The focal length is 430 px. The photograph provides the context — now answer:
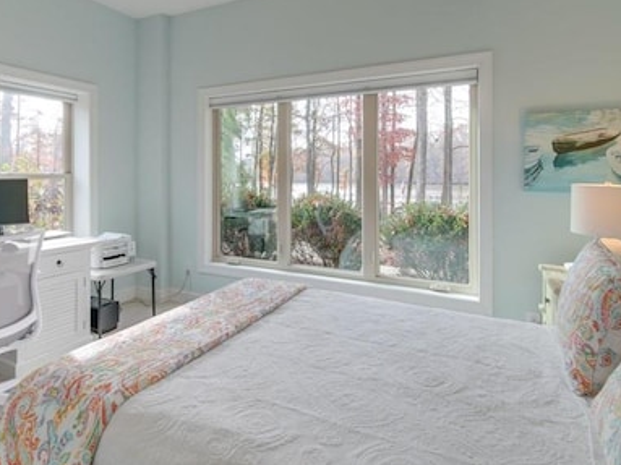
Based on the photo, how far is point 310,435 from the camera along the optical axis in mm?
1130

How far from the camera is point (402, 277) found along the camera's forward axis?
3435 millimetres

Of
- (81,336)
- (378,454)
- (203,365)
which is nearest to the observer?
(378,454)

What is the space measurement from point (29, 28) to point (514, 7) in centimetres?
350

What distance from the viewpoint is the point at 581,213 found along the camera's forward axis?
222 cm

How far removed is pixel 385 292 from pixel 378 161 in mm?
999

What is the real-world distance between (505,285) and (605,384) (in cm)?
184

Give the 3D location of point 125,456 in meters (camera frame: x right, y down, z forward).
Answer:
(-0.46, 0.54, 1.10)

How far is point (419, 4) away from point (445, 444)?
282 cm

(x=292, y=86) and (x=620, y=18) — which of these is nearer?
(x=620, y=18)

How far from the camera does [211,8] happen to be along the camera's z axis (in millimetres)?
3586

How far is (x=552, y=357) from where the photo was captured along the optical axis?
5.44ft

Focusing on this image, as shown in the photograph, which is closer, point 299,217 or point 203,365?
point 203,365

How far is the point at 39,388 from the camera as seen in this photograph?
1.26 m

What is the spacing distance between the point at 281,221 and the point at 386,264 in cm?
98

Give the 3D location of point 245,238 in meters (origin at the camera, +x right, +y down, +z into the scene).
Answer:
(-0.63, 0.03, 4.03)

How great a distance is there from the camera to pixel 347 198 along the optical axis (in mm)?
3553

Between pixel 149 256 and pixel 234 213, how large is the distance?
921 millimetres

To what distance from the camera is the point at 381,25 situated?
3043 millimetres

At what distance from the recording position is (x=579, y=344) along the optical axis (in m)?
1.40

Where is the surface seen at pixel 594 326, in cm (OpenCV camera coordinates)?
(82, 26, 138)

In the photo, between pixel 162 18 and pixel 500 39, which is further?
pixel 162 18

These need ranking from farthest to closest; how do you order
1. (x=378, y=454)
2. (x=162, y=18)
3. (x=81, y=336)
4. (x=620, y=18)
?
(x=162, y=18)
(x=81, y=336)
(x=620, y=18)
(x=378, y=454)
